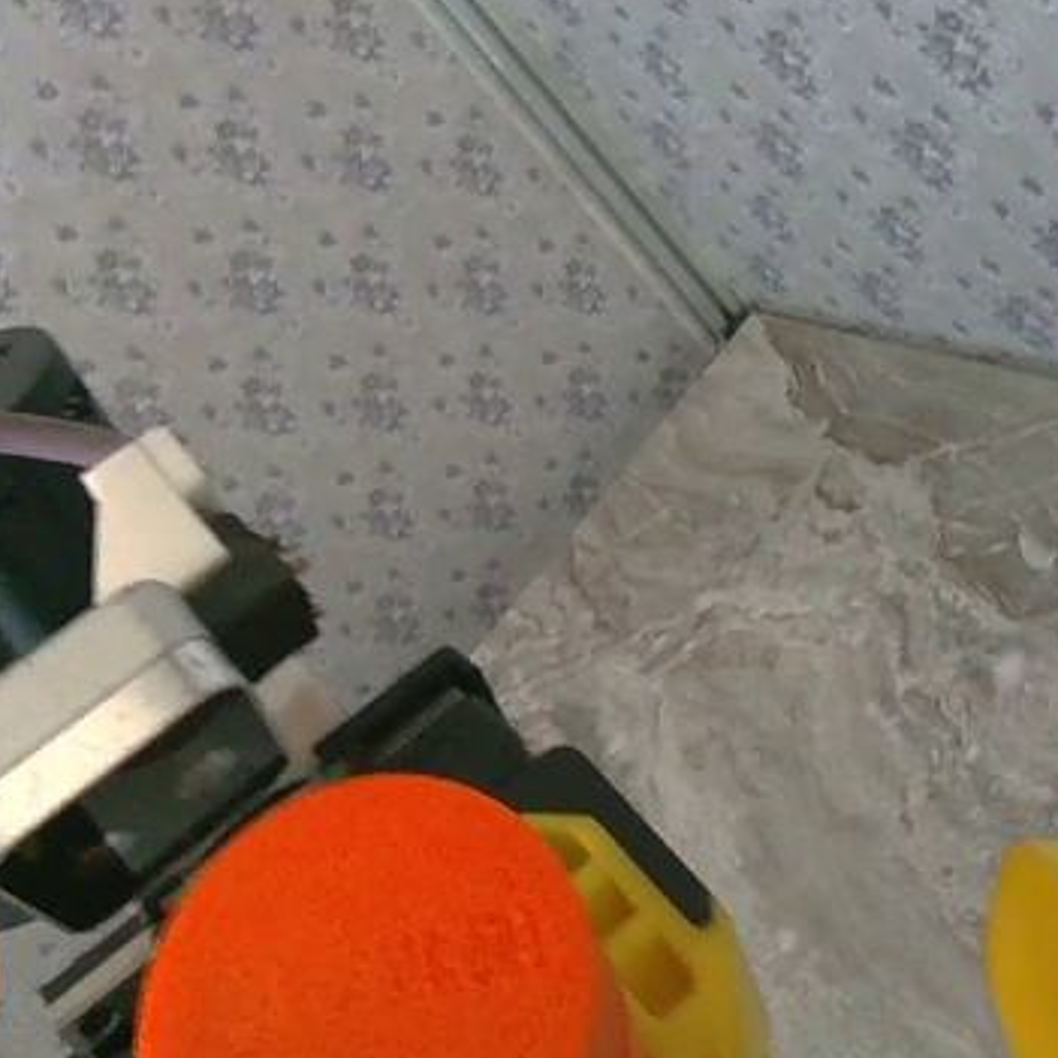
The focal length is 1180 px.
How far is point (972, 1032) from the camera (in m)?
0.48
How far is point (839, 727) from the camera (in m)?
0.62
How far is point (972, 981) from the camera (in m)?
0.50
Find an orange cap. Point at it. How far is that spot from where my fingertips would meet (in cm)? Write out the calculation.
Where the fingertips would meet: pixel (487, 908), depth ≈ 9.3 cm
Orange cap: pixel (387, 1005), depth ≈ 12.2 cm
Forward = object depth − fingertip depth = 12.2 − 9.3 = 2.9 cm
Right of the fingertips ≈ -1.0 cm
Down from the fingertips ≈ 2.1 cm
Total distance = √(forward² + right² + down²) = √(2.9² + (-1.0)² + 2.1²) = 3.7 cm
